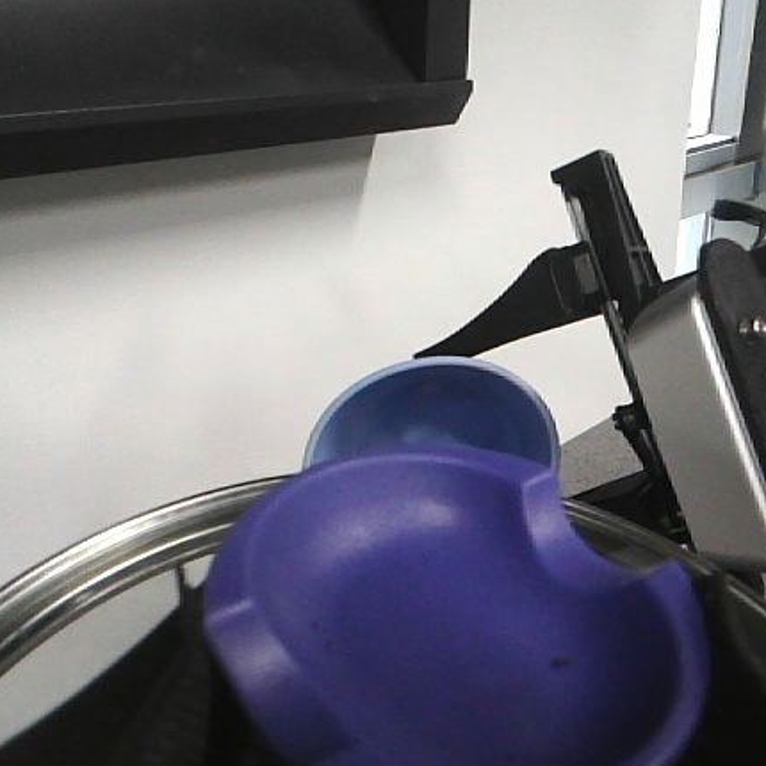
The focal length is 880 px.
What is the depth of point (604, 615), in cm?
9.7
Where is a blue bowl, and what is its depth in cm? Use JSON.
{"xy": [435, 399], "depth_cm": 32.6}
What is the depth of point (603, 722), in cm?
8.9
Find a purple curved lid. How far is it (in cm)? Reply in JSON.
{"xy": [423, 636], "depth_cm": 9.7}
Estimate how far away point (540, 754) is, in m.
0.088
